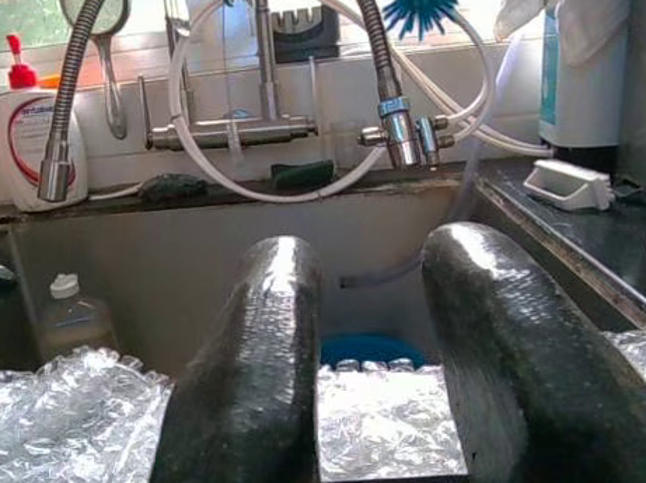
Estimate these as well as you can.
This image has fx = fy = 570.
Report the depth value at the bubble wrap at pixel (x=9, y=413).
~18.1 centimetres

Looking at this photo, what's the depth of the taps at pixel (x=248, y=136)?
~58.7 centimetres

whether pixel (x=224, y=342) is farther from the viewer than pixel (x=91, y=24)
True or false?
false

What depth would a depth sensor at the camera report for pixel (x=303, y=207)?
~59.9 centimetres

